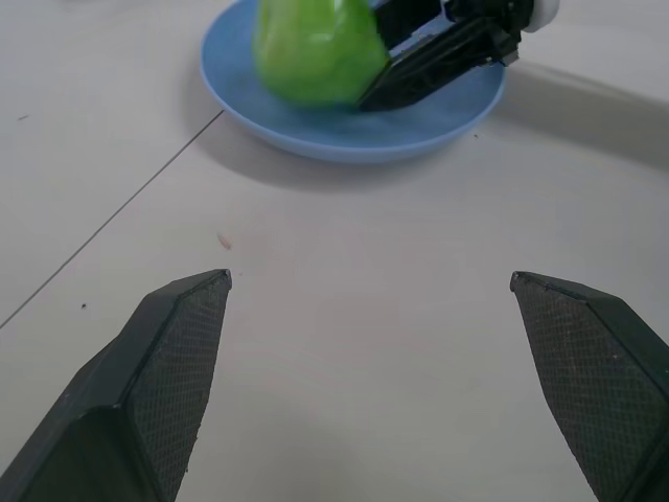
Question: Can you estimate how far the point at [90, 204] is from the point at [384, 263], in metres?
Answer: about 0.168 metres

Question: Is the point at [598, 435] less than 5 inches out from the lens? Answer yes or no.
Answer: yes

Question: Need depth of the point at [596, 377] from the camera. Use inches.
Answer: about 2.8 inches

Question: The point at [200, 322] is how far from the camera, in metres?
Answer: about 0.082 metres

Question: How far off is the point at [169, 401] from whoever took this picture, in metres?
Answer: about 0.067 metres

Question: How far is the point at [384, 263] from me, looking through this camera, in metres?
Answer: about 0.211 metres

